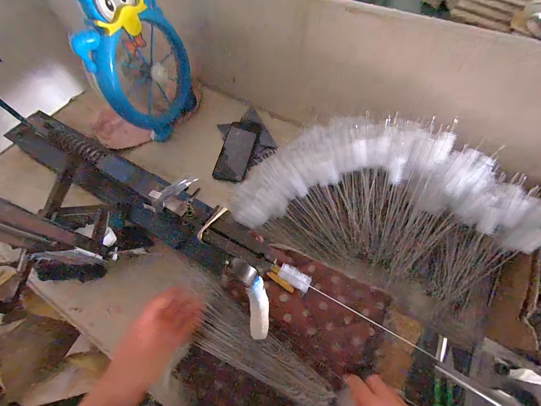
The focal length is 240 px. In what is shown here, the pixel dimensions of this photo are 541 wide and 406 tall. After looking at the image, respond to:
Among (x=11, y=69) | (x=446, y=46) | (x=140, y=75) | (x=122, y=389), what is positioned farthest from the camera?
(x=11, y=69)

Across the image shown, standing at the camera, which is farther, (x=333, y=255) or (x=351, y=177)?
(x=333, y=255)

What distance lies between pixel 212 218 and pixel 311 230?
20.1 centimetres

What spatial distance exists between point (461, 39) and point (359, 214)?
28.6cm

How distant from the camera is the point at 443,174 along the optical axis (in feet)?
1.197

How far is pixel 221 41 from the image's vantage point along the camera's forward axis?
576 mm

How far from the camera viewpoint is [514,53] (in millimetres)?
321

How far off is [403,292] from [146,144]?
2.144ft

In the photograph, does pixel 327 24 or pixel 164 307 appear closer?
pixel 164 307

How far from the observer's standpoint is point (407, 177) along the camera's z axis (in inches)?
14.35

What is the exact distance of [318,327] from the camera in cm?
36.8

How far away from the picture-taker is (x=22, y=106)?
721mm

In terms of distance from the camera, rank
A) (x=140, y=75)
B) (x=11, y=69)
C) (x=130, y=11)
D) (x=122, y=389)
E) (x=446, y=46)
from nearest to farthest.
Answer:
(x=122, y=389), (x=446, y=46), (x=130, y=11), (x=140, y=75), (x=11, y=69)

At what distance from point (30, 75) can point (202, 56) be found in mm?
560

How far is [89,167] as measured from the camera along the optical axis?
0.515 metres

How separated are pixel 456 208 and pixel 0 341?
2.759 feet

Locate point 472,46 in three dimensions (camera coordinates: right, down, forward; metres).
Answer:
(0.285, -0.221, 0.335)

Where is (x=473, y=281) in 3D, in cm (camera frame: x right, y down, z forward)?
(33.2, 12.7, 38.6)

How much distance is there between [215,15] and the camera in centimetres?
53.8

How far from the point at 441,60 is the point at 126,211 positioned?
1.865 ft

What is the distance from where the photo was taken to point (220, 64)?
60.4 centimetres

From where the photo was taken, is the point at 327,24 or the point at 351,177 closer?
the point at 351,177

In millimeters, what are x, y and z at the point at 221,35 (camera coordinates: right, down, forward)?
(-118, -402, 568)
